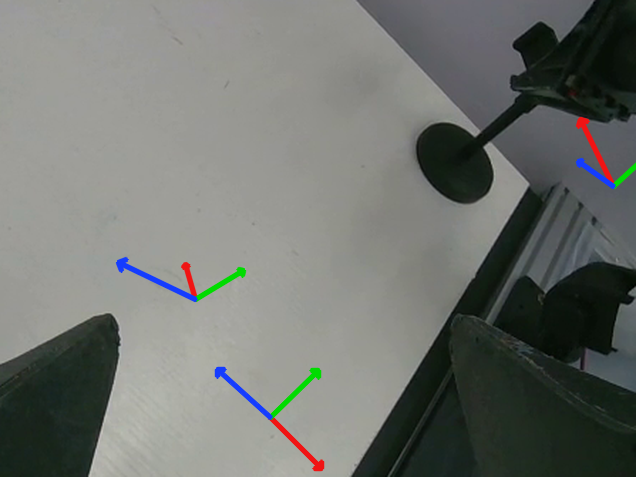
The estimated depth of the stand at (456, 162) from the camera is 71.0 centimetres.
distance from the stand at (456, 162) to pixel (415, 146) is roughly 5.6 centimetres
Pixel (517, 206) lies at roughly 75.9 centimetres from the camera.
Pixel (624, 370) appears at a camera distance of 71.0 centimetres.
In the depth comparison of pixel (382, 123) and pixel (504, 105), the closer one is pixel (382, 123).
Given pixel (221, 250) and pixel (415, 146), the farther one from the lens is pixel (415, 146).
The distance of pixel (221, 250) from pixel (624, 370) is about 53.9 centimetres.
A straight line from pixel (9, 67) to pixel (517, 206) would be 61.3 centimetres long.
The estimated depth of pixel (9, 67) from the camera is 47.7 centimetres.
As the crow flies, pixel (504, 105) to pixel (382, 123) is 21.5 centimetres.
